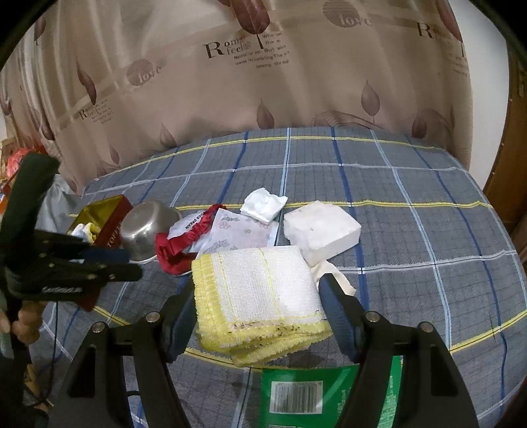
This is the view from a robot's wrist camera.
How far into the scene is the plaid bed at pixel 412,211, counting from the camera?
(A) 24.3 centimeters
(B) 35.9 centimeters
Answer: A
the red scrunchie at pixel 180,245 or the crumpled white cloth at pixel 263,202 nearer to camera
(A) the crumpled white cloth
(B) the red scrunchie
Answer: B
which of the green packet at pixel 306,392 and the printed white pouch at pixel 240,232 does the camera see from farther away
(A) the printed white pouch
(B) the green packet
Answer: A
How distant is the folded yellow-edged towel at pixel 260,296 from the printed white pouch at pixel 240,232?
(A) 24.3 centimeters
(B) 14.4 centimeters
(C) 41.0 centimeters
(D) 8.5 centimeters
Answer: B
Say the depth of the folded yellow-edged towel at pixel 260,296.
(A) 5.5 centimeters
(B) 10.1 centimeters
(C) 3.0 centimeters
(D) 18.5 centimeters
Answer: B
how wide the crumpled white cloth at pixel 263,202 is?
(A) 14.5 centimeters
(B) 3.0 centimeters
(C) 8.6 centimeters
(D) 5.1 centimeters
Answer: D
